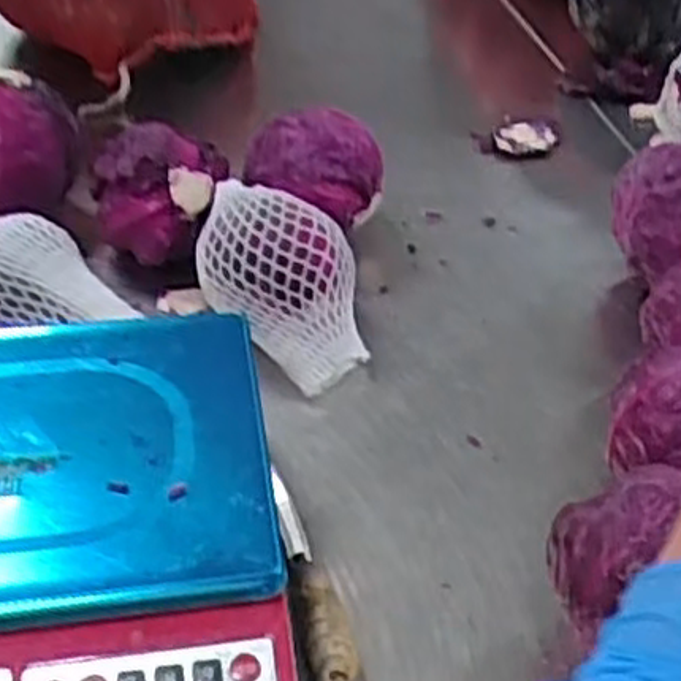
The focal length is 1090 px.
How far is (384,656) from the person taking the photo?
1.988 feet

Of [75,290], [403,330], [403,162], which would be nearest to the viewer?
[75,290]

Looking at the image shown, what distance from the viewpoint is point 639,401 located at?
657mm

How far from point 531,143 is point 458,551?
1.873 feet

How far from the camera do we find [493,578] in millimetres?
663

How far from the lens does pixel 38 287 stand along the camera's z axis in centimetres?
76.8

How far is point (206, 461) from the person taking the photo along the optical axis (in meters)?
0.585

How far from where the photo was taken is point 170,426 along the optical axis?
1.989 feet

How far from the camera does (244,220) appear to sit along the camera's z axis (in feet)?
2.649

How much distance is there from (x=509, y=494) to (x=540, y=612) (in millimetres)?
91

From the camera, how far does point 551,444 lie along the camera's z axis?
0.751 m

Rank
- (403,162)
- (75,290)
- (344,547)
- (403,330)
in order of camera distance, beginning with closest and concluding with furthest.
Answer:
(344,547), (75,290), (403,330), (403,162)

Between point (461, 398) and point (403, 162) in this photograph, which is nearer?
point (461, 398)

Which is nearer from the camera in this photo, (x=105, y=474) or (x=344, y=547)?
(x=105, y=474)

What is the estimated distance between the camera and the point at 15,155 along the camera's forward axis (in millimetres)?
928

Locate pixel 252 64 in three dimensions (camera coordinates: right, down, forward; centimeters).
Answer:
(-10.5, -33.3, 134.5)

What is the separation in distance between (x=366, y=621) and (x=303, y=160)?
0.418 metres

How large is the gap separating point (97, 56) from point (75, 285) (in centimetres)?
52.2

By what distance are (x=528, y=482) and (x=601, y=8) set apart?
694 mm

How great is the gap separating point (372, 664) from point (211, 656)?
11.5cm

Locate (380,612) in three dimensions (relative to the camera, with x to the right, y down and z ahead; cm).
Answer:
(2.4, 16.1, 63.5)

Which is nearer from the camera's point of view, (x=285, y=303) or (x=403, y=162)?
(x=285, y=303)

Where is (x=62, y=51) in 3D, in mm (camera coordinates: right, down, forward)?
(-327, -340, 1329)
